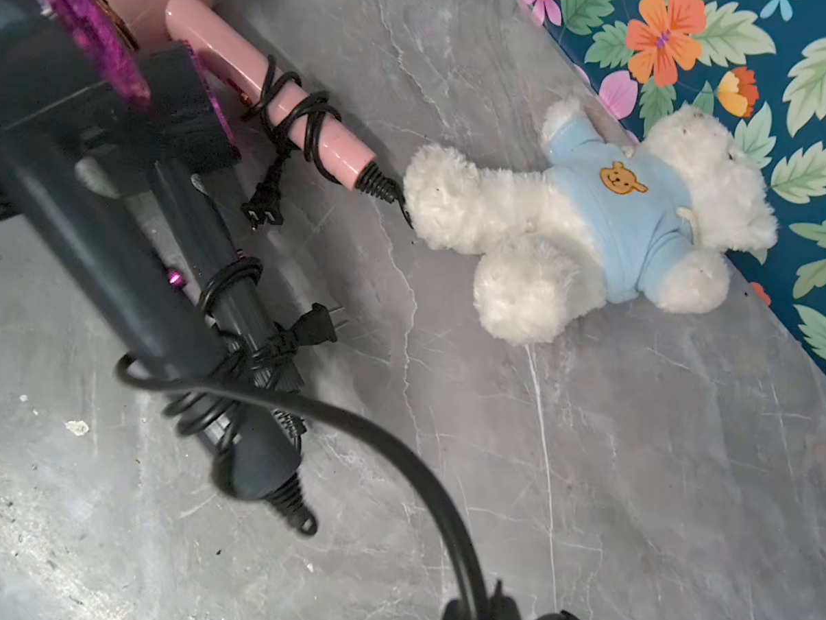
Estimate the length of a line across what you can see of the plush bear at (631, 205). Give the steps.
Real size ~ 28.0 cm
Edges: (429, 244), (763, 181)
Size in pixels = sqrt((763 - 429)**2 + (244 - 181)**2) = 340 px
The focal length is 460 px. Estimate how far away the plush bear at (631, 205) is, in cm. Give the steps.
Depth = focal length * real size / size in pixels = 460 * 28.0 / 340 = 37.9 cm
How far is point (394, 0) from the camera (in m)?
0.436
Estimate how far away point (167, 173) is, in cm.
30.8
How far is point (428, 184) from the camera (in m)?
0.330
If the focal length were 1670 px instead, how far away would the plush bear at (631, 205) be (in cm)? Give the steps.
Depth = focal length * real size / size in pixels = 1670 * 28.0 / 340 = 137.5 cm
